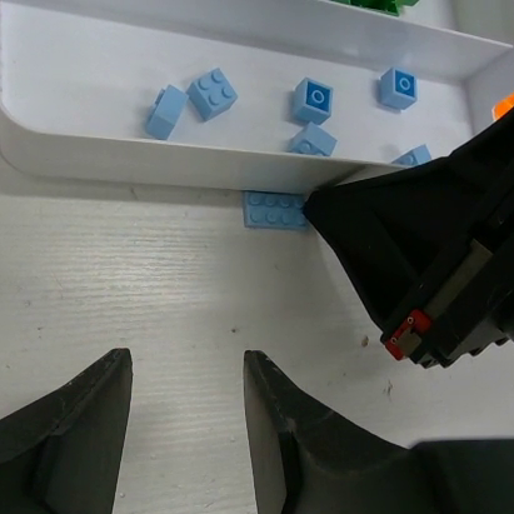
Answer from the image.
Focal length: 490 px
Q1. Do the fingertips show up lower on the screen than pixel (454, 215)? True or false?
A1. true

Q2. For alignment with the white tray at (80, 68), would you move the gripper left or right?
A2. left

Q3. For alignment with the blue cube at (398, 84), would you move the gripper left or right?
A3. right

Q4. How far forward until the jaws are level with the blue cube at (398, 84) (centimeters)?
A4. 16.9 centimeters

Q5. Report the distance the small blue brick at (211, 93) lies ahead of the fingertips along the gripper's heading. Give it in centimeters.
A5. 12.6 centimeters

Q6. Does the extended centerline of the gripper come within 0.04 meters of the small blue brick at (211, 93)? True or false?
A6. true

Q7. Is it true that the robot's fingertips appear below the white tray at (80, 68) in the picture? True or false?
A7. true

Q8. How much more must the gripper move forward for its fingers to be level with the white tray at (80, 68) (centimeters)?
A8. 12.4 centimeters

